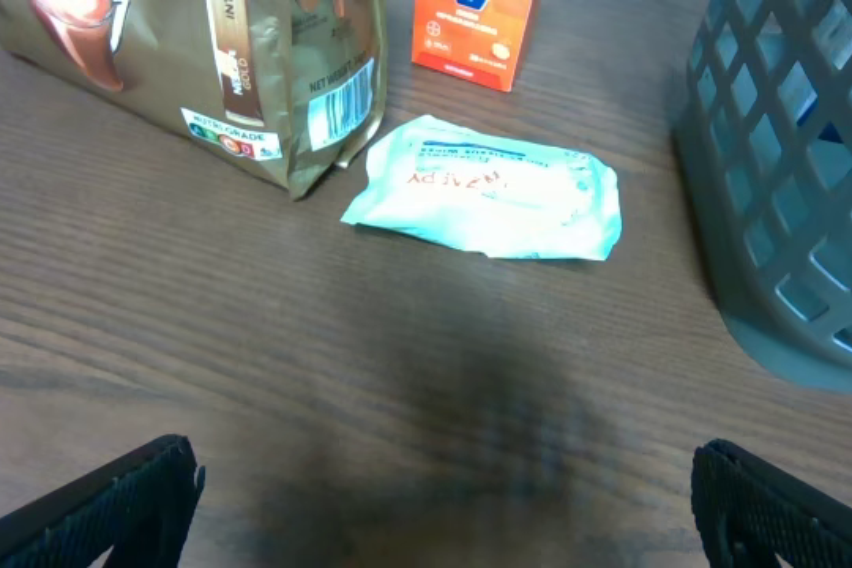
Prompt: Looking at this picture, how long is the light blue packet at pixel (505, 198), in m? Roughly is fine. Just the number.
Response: 0.13

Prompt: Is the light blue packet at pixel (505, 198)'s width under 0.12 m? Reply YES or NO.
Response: YES

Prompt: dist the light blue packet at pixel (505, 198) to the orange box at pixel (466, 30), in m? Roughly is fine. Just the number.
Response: 0.13

